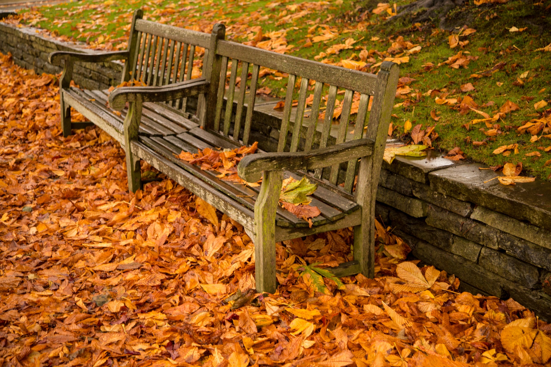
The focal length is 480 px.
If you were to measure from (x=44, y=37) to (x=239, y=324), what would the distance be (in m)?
6.03

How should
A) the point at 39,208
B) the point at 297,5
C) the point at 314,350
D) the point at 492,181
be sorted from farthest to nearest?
the point at 297,5 > the point at 39,208 > the point at 492,181 > the point at 314,350

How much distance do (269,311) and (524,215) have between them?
125 cm

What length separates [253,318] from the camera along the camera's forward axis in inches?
87.9

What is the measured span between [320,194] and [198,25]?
444cm

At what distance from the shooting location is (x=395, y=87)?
237 cm

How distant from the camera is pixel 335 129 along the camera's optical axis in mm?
3215

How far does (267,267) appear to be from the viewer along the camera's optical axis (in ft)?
7.71

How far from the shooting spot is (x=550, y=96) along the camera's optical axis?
320 centimetres

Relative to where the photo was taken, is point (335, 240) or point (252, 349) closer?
point (252, 349)

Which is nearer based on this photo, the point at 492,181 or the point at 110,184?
the point at 492,181

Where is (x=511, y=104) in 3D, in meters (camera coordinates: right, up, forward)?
(1.54, 0.51, 3.14)

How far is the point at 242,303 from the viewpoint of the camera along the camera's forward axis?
2354mm

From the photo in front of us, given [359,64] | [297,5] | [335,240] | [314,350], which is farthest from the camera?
[297,5]

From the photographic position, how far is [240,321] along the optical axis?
2.24 metres

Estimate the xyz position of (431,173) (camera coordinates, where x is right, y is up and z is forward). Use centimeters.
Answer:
(82, 5, 254)

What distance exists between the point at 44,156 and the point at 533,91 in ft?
13.2

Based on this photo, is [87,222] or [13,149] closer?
[87,222]

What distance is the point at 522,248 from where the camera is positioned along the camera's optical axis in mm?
2275

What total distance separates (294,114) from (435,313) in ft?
5.63

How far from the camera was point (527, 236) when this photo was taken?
2221 millimetres

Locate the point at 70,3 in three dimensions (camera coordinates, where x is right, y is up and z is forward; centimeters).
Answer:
(-404, 356, 954)

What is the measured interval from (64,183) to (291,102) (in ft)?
6.99
